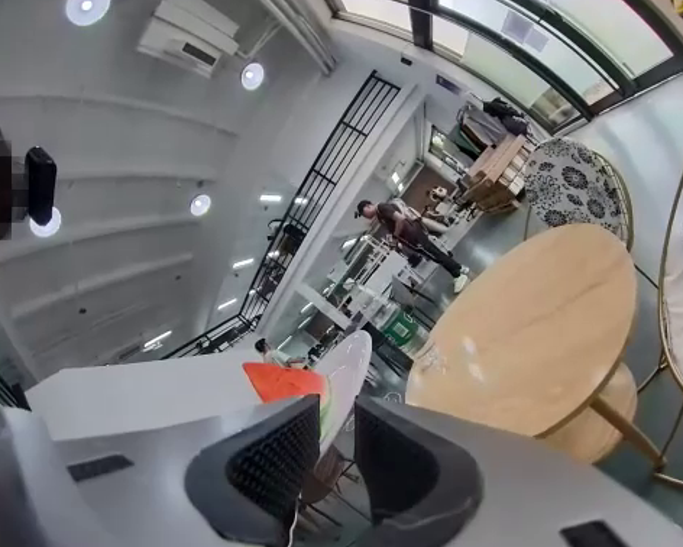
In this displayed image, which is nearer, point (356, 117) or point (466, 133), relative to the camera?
point (466, 133)

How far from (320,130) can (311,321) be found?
482.7cm

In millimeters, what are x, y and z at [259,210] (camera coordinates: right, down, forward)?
(-2175, -1710, 5599)

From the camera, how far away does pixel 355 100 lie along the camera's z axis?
394.9cm

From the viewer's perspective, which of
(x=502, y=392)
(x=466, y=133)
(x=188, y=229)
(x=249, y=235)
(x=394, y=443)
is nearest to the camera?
(x=394, y=443)

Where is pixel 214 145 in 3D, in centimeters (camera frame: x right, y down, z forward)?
(-268.1, -279.7, 399.7)

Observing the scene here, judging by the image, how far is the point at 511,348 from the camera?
1.041ft

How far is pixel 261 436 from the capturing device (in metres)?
0.060

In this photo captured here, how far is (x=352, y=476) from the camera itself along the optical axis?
4.139 ft

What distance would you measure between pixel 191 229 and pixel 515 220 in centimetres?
631.1

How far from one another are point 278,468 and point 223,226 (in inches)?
240.81

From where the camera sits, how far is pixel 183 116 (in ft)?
10.048

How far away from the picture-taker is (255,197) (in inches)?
206.32

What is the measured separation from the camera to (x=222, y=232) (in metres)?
5.297

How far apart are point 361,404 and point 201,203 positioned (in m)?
5.277

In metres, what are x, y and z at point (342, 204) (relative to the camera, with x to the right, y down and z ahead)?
(0.017, -1.457, 4.563)

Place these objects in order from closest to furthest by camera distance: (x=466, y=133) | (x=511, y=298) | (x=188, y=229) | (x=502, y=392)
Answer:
1. (x=502, y=392)
2. (x=511, y=298)
3. (x=466, y=133)
4. (x=188, y=229)

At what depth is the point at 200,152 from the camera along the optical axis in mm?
3847

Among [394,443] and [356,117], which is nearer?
[394,443]

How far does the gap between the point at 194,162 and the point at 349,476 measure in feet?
18.612

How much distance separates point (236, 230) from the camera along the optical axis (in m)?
5.557

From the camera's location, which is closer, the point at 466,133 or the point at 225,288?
the point at 466,133

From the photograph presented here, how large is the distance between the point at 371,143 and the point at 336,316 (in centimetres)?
390.1
